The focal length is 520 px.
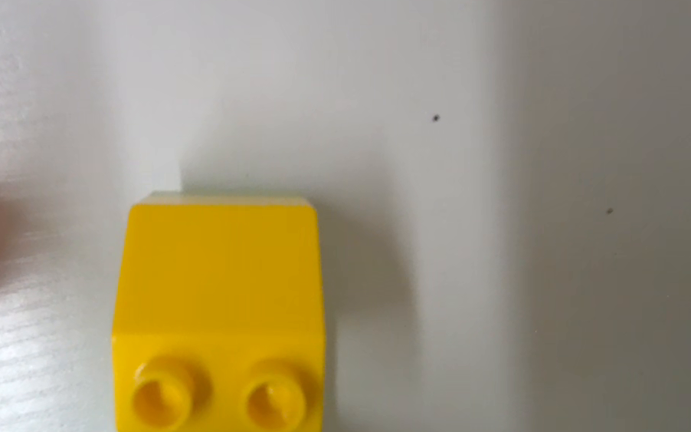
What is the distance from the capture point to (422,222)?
128 mm

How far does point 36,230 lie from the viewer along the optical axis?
0.339 ft

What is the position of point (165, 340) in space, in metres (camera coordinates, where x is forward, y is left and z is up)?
(0.070, 0.026, -0.017)

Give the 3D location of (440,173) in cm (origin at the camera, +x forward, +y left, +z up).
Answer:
(12.8, -1.9, 0.8)

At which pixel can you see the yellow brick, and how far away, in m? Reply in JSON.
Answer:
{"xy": [216, 283], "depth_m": 0.079}

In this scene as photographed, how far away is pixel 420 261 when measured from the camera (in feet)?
0.425

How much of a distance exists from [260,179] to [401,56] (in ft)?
0.124

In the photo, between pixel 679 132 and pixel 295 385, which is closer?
pixel 295 385

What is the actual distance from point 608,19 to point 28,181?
0.128 m

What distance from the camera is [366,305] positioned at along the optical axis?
0.419 feet

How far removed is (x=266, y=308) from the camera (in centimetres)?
7.7

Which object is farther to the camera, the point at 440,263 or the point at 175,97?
the point at 440,263

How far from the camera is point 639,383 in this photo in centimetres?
15.0

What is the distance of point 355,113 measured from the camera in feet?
0.395

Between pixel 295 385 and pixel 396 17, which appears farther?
pixel 396 17

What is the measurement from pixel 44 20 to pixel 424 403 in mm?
121

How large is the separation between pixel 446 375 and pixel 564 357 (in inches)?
1.15

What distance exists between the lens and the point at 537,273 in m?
0.138
